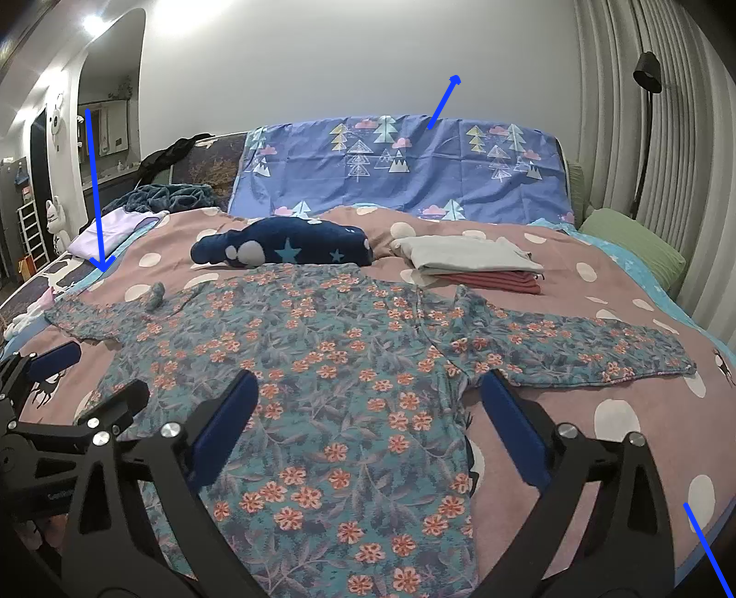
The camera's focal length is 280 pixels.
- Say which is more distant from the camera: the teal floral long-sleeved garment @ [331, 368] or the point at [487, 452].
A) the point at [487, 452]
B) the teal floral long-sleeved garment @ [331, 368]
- B) the teal floral long-sleeved garment @ [331, 368]
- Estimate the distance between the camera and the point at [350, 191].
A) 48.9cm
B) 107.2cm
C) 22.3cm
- B) 107.2cm
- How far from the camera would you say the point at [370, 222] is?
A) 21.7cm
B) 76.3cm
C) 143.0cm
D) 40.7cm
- B) 76.3cm
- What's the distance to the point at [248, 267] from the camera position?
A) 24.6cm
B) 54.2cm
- B) 54.2cm
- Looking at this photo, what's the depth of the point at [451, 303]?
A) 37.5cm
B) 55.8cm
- A) 37.5cm
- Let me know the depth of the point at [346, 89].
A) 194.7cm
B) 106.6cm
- B) 106.6cm
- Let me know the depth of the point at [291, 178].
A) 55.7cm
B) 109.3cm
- B) 109.3cm
